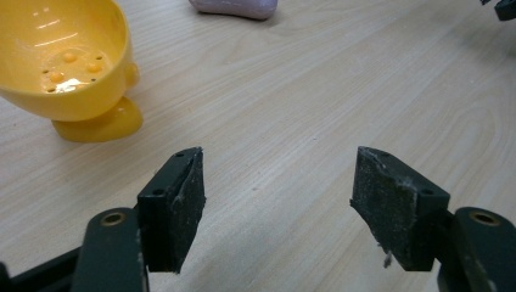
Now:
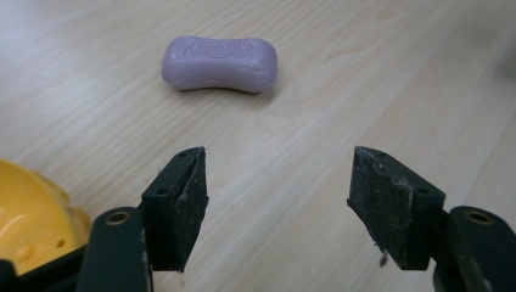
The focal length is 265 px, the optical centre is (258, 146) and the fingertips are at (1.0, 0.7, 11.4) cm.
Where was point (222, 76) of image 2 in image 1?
out of view
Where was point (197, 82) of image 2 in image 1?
[215, 1]
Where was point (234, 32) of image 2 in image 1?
out of view
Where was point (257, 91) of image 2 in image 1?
[262, 18]
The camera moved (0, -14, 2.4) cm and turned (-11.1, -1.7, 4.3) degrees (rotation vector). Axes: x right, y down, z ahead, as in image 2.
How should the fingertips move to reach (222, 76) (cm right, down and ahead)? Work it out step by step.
Same point in image 1: out of view, so can't triangulate
Estimated depth ≈ 20.8 cm
Right of the camera = (x - centre x) * depth / focal length = (222 - 258) * 20.8 / 265 = -2.8 cm
Down from the camera = (y - centre y) * depth / focal length = (76 - 146) * 20.8 / 265 = -5.5 cm
Offset = (right, down, depth) - fingertips = (-2.8, -5.5, 20.8) - (1.0, 0.7, 11.4) = (-3.8, -6.2, 9.4) cm
Between the fingers? no
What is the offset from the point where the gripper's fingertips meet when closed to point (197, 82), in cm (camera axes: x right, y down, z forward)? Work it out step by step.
Same point in image 1: (215, 1)
Lens distortion: small
Without the rotation = (215, 1) rotated by (11.1, 1.7, -4.3) degrees = (203, -69)
Disparity in y = -69 - 82 = -151 px
Pixels from centre = -69 - 146 = -215 px
Depth = (focal length * move down - pixels from centre * move ahead) / disparity = (265 * (-14) - (-215) * 2.4) / (-151) = (-3710 - (-516)) / (-151) = -3194 / (-151) = 21.2 cm
Right of the camera = (x - centre x) * depth / focal length = (197 - 258) * 21.2 / 265 = -4.9 cm
Down from the camera = (y - centre y) * depth / focal length = (82 - 146) * 21.2 / 265 = -5.1 cm
Offset = (right, down, depth) - fingertips = (-4.9, -5.1, 21.2) - (1.0, 0.7, 11.4) = (-5.9, -5.8, 9.8) cm
Between the fingers? no
